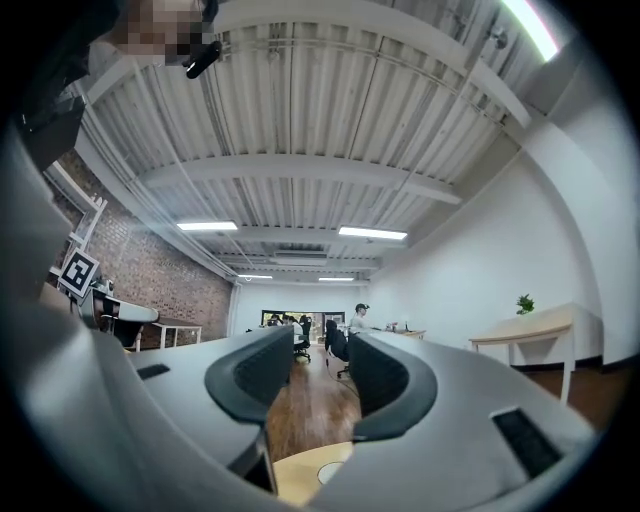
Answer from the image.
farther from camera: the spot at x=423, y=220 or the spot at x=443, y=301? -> the spot at x=423, y=220
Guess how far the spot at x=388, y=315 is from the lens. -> 13.6 ft
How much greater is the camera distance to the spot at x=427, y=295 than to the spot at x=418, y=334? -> 1.9 ft
